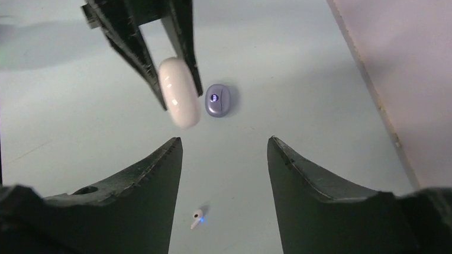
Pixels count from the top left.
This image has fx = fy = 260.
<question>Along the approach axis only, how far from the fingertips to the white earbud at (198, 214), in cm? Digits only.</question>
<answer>5.4</answer>
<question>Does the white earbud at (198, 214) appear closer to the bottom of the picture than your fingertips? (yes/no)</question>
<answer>yes</answer>
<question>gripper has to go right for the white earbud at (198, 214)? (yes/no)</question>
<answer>no</answer>
